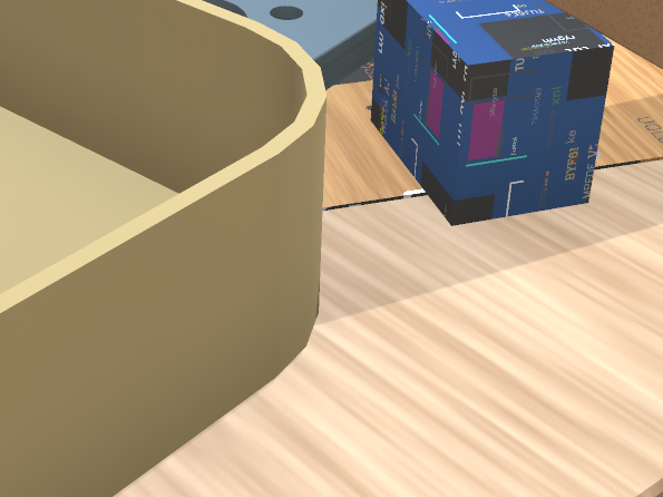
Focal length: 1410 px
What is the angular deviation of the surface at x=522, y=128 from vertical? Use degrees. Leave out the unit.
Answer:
0
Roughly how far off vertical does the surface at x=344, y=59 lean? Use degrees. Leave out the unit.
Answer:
0
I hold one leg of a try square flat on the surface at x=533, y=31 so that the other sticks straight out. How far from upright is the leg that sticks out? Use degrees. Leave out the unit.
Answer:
0
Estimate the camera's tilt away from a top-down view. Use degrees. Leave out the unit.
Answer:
56
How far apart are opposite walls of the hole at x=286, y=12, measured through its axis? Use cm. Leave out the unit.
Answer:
1.3
